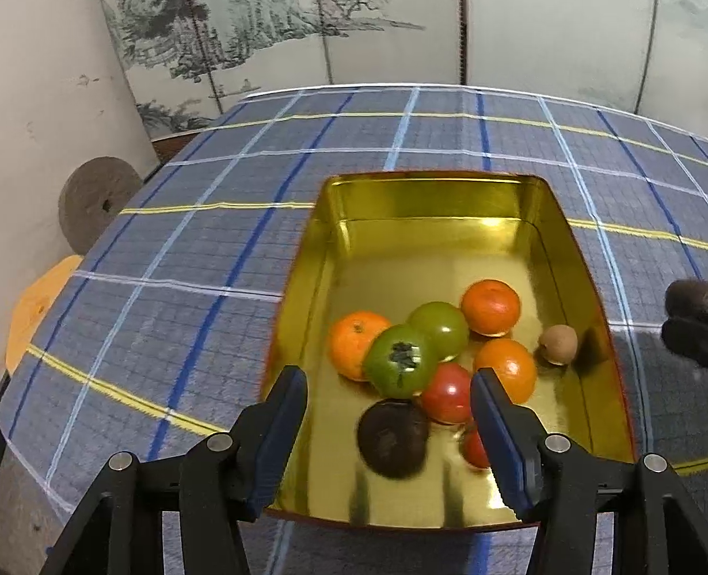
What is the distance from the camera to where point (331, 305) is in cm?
24.9

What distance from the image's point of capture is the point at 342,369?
0.196m

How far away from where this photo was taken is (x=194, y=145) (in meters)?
0.491

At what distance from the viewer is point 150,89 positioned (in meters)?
1.209

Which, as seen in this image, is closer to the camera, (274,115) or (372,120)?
(372,120)

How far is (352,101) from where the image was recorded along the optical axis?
0.503 m

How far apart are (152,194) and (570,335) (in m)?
0.489

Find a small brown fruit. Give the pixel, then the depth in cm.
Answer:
[559,345], 17.8 cm

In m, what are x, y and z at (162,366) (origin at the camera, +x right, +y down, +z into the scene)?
(-0.147, 0.060, 0.237)

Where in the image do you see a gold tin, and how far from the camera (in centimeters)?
(431, 214), 28.8 centimeters

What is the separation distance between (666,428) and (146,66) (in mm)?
1801

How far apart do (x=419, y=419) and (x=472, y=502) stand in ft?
0.187

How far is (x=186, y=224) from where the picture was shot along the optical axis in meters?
0.349

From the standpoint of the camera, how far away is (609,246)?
24.6cm

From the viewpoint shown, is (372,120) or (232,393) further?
(372,120)

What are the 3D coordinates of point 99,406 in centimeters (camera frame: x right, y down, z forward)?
(-20.8, 9.5, 21.9)

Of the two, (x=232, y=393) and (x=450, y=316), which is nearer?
(x=450, y=316)

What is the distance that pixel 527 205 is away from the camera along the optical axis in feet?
0.852

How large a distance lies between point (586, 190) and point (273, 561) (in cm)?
40.7
